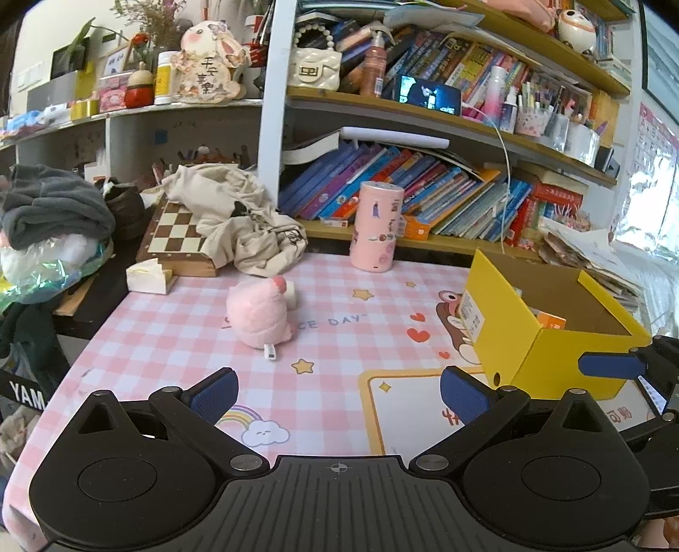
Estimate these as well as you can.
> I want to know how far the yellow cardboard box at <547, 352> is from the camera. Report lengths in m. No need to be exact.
0.29
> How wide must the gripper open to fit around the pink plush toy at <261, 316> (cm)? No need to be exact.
8
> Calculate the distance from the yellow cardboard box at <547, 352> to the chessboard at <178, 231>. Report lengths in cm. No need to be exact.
58
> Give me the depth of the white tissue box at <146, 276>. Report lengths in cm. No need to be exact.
44
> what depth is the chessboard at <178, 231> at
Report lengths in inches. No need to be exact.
20
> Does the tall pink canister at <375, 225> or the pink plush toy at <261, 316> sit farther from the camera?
tall pink canister
